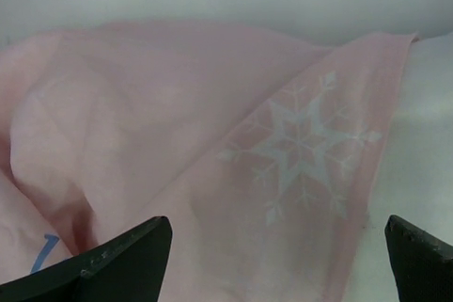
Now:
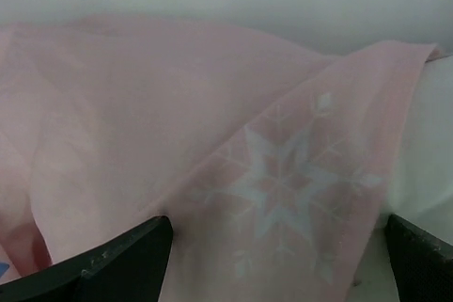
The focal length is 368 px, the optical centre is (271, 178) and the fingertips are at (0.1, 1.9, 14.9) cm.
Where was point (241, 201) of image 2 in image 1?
[266, 159]
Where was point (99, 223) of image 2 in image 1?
[145, 188]
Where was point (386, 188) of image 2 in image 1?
[386, 141]
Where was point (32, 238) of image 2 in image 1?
[72, 218]
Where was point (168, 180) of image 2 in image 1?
[201, 149]
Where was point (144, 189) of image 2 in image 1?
[183, 156]
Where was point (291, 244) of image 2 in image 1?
[313, 190]
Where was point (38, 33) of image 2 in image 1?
[80, 35]
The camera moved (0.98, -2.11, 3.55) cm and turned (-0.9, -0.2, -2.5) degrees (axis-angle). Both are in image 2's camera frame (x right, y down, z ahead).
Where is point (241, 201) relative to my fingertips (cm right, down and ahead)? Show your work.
Same point in image 1: (266, 159)
Lens distortion: small
Without the rotation = (266, 159) rotated by (0.9, 0.2, 2.5) degrees = (268, 153)
Parallax in y = 153 − 201 = -48 px
Pixels from centre = 153 − 178 = -25 px
Depth = (focal length × move down − pixels from centre × move ahead) / parallax = (368 × (-2.11) − (-25) × 3.55) / (-48) = (-776.48 − (-88.75)) / (-48) = -687.73 / (-48) = 14.3 cm
Right of the camera = (x − centre x) × depth / focal length = (241 − 271) × 14.3 / 368 = -1.2 cm
Down from the camera = (y − centre y) × depth / focal length = (201 − 178) × 14.3 / 368 = 0.9 cm
Offset = (right, down, depth) − fingertips = (-1.2, 0.9, 14.3) − (0.1, 1.9, 14.9) = (-1.3, -1.0, -0.6) cm
Is that point where the fingertips would close? maybe
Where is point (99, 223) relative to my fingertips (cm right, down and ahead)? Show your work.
Same point in image 1: (145, 188)
Lens distortion: small
Without the rotation = (145, 188) rotated by (0.9, 0.2, 2.5) degrees = (146, 177)
Parallax in x = 146 − 99 = 47 px
Pixels from centre = 146 − 271 = -125 px
Depth = (focal length × move right − pixels from centre × move ahead) / parallax = (368 × 0.98 − (-125) × 3.55) / 47 = (360.64 − (-443.75)) / 47 = 804.39 / 47 = 17.1 cm
Right of the camera = (x − centre x) × depth / focal length = (99 − 271) × 17.1 / 368 = -8.0 cm
Down from the camera = (y − centre y) × depth / focal length = (223 − 178) × 17.1 / 368 = 2.1 cm
Offset = (right, down, depth) − fingertips = (-8.0, 2.1, 17.1) − (0.1, 1.9, 14.9) = (-8.1, 0.2, 2.2) cm
Is that point where the fingertips would close? no
